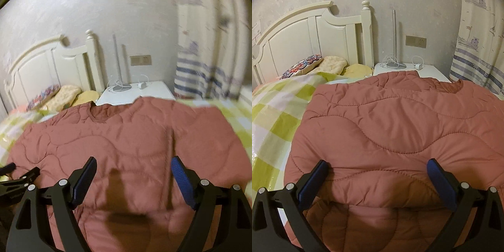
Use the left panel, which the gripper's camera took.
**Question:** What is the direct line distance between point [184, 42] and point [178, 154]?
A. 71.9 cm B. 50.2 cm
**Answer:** A

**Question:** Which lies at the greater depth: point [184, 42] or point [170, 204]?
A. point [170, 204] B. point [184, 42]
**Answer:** B

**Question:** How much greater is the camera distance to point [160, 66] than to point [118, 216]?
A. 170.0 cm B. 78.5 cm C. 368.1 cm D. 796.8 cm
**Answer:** B

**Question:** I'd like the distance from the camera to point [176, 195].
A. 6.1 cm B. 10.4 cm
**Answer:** B

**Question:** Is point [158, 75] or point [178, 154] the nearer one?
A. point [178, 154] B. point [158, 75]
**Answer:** A

